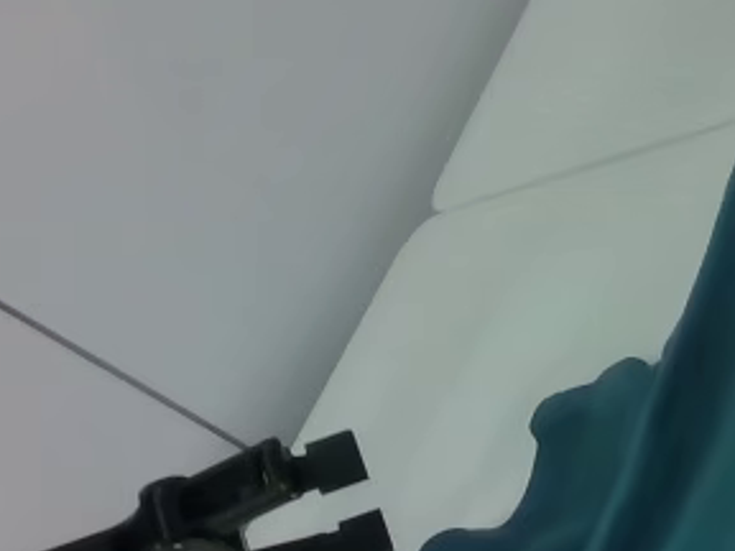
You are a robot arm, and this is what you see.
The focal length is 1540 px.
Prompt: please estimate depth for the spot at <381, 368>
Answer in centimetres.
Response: 84.1 cm

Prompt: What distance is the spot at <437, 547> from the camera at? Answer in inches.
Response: 23.9 in

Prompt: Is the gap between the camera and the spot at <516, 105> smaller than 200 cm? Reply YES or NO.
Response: YES

